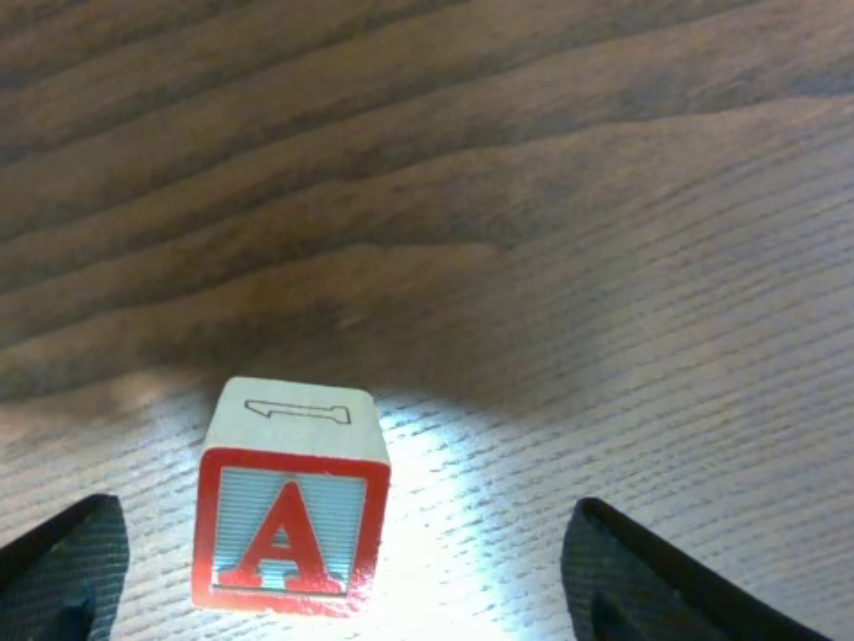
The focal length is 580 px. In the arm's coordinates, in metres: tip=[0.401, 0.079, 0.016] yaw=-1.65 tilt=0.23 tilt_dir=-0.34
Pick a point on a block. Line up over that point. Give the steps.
Block: at (294, 472)
Going straight down, the gripper lands at: (335, 526)
Gap right in the image: about -0.007 m
Gap up in the image: about 0.011 m
Image right, in the arm's axes = (cos(yaw), sin(yaw)) = (cos(-1.65), sin(-1.65)) = (-0.079, -0.997)
Image up, in the arm's axes = (-sin(yaw), cos(yaw)) = (0.997, -0.079)
Move = gap right * image right + gap up * image up = -0.007 * (-0.079, -0.997) + 0.011 * (0.997, -0.079) = (0.012, 0.006) m
Goal = tip + move = (0.401, 0.079) + (0.012, 0.006) = (0.413, 0.085) m
Length of the move = sqrt(0.012^2 + 0.006^2) = 0.013 m
Lined up before the move (within 0.02 m)? 0.013 < 0.02, so yes
